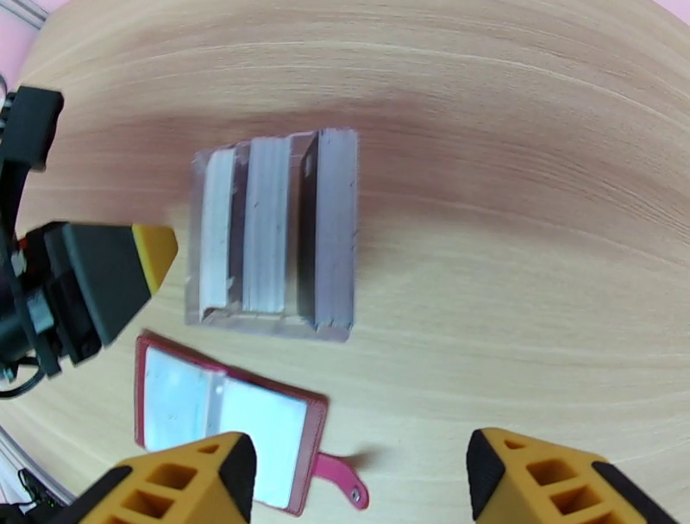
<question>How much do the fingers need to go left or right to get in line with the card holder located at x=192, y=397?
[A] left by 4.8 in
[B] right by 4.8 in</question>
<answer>A</answer>
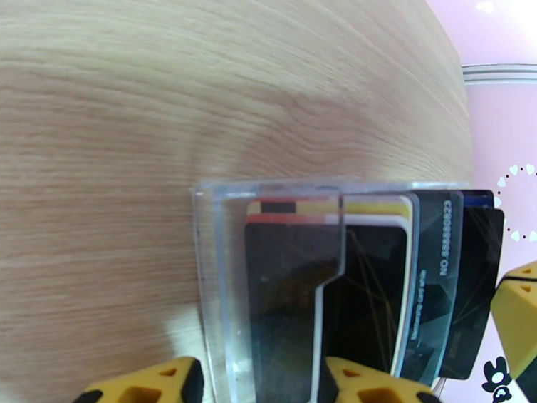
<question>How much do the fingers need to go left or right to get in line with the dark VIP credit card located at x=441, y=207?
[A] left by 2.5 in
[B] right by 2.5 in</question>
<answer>B</answer>
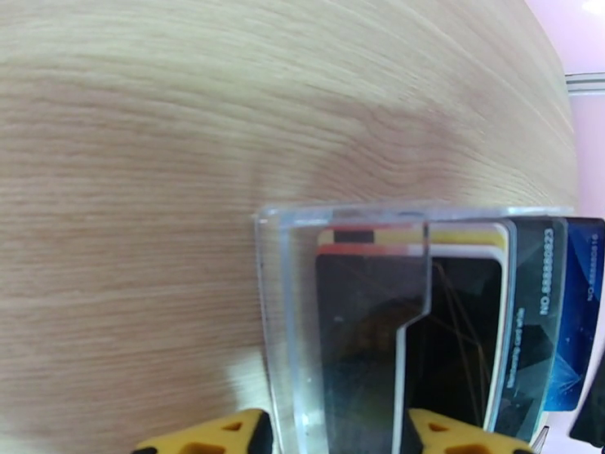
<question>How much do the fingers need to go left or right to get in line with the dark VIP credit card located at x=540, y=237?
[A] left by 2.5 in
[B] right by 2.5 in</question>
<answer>B</answer>
